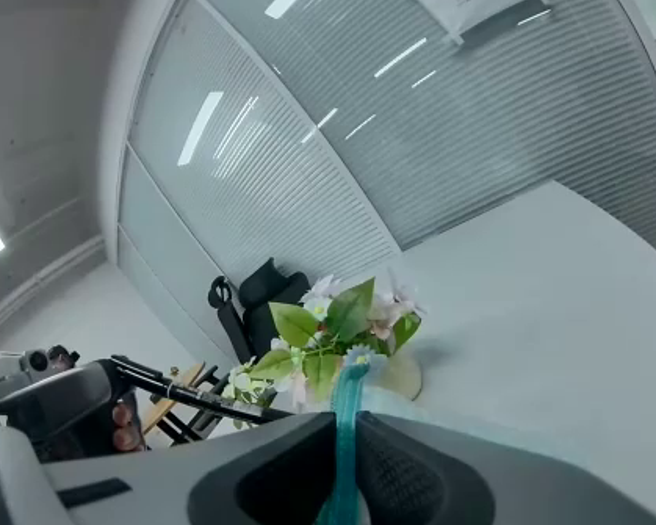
Guess how far the point at (467, 174) is from the lens.
[A] 36 cm
[B] 126 cm
[C] 235 cm
[D] 68 cm

[D]

Looking at this photo, is the point at (201, 264) or the point at (171, 347) farther from where the picture was taken?
[A] the point at (171, 347)
[B] the point at (201, 264)

[A]

Under 52 cm from the camera, the point at (354, 160)?
[A] No
[B] Yes

[A]

